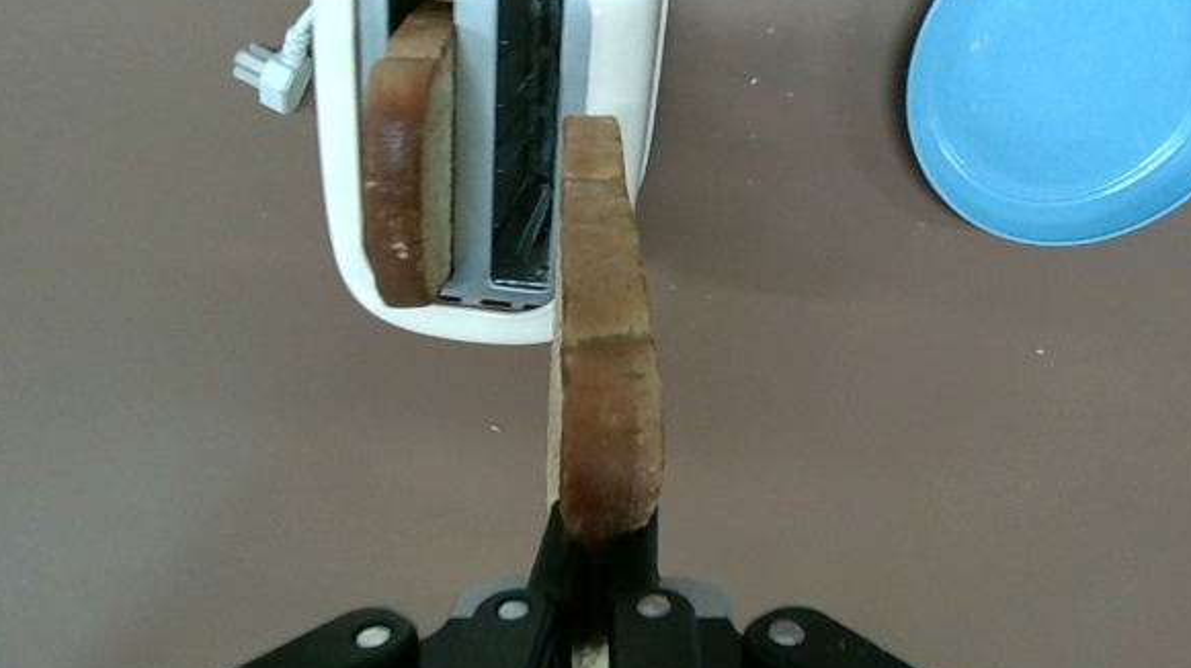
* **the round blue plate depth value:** 44.4 cm
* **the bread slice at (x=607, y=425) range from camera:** 13.5 cm
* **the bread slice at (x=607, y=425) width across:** 1.7 cm
